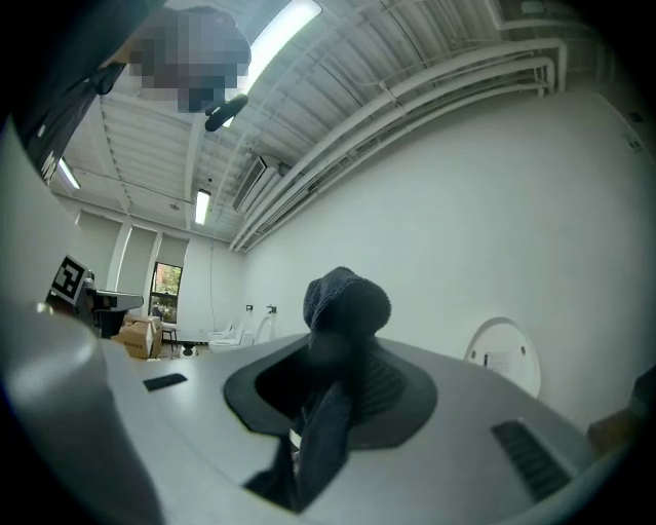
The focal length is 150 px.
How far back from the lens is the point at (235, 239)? It's 324.7 cm away.
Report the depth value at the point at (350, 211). Its depth is about 149.5 cm.
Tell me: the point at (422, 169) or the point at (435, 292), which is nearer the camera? It's the point at (435, 292).
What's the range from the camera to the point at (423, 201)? I'd estimate 97.7 cm.
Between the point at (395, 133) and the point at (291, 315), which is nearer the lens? The point at (395, 133) is closer.
